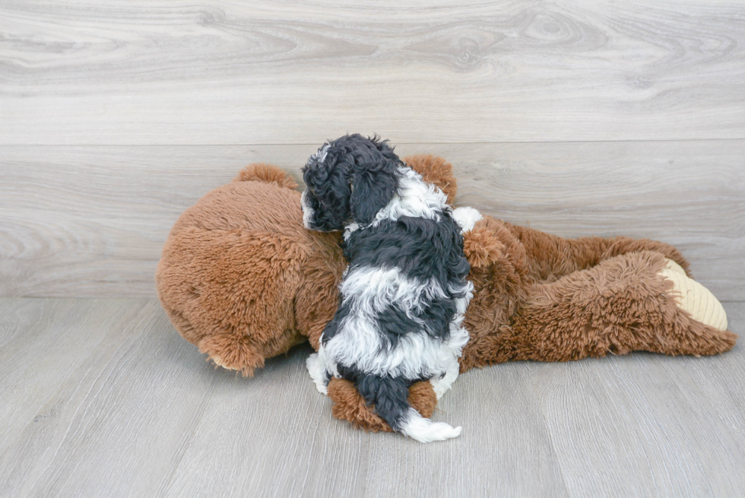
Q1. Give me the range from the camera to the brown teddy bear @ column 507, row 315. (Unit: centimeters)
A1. Around 76.4cm.

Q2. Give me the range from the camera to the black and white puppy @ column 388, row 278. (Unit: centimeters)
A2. Around 67.3cm.

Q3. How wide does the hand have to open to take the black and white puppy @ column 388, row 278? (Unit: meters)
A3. Around 0.120m.

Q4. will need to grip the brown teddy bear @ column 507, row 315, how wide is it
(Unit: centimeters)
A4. Around 28.4cm.

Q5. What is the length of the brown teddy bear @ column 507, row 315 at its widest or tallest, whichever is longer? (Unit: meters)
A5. Around 0.578m.

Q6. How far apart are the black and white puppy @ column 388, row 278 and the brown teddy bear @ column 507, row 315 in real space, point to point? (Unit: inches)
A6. Around 6.3in.

